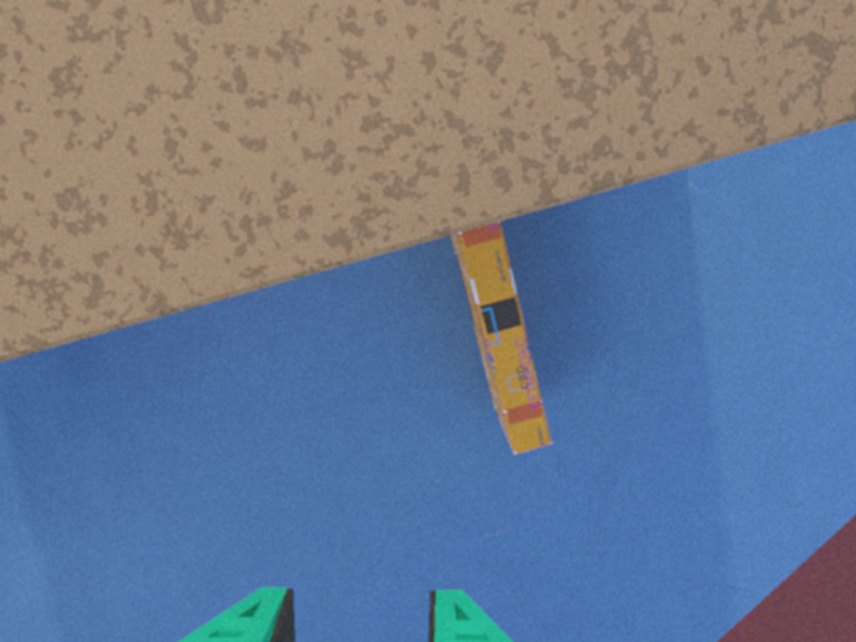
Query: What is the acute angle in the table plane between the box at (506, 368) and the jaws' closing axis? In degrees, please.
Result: 75°
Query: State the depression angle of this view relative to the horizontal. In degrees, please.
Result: 72°
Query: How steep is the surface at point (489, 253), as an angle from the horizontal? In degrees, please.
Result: 0°
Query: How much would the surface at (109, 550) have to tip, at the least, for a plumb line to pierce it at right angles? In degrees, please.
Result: 0°
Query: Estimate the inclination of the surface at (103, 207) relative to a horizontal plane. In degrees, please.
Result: 0°
